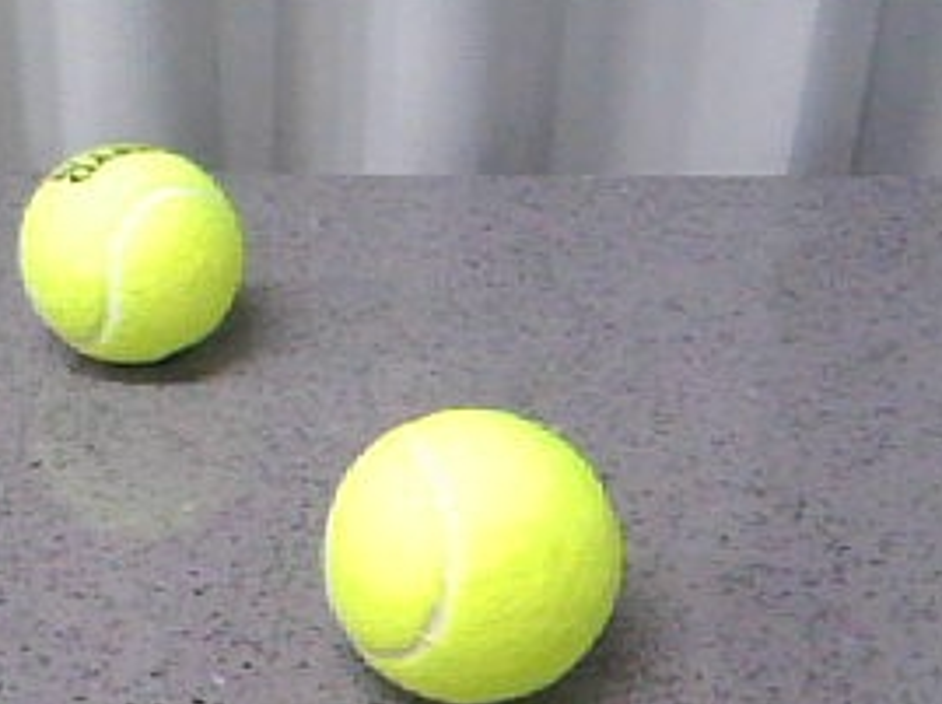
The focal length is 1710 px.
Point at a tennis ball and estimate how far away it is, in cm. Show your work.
Position in the image: (474, 544)
Edges: (323, 558), (621, 558)
Span in the image = 621 - 323 = 298 px
True span ≈ 6.6 cm
Depth = focal length × true span / span in the image = 1710 × 6.6 / 298 = 37.9 cm
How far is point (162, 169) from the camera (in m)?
0.517
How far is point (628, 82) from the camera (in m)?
0.687
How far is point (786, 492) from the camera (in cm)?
47.7
